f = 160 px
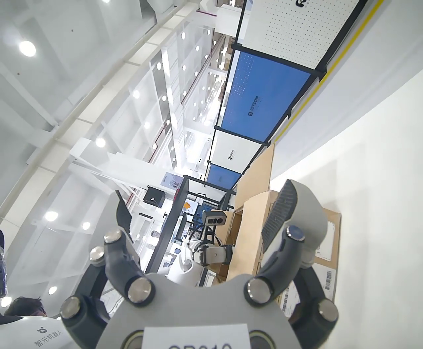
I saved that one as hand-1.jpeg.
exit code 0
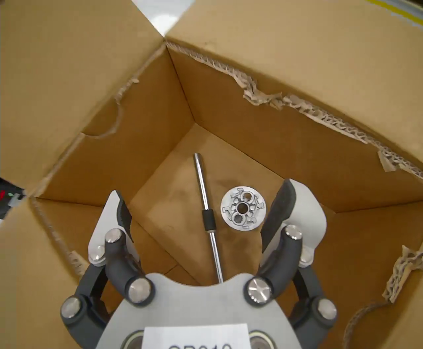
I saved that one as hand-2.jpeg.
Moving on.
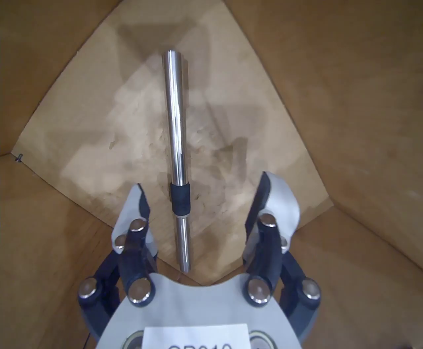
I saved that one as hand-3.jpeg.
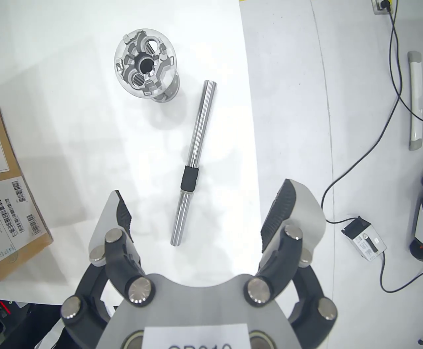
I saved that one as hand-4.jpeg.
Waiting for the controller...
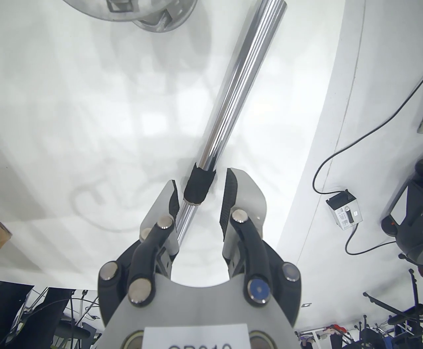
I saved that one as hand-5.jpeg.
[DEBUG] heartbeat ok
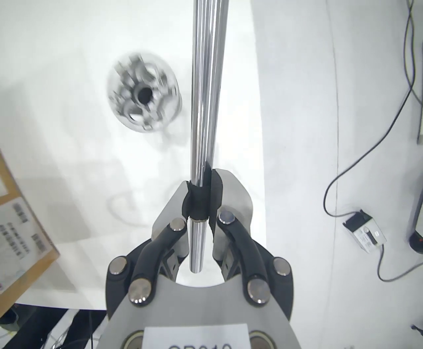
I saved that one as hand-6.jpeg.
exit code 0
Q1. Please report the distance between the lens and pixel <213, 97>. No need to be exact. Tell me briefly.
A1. Its depth is about 9cm.

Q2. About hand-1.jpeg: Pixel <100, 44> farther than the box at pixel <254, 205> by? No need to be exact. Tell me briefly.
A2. Estimated 307cm.

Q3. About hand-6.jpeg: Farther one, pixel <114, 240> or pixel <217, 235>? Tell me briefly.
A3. My answer is pixel <114, 240>.

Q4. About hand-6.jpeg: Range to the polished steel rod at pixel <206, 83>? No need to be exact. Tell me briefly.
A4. Roughly 8cm.

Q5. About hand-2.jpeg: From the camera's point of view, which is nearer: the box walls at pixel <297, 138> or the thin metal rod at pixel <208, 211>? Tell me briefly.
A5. The box walls, by the look of it.

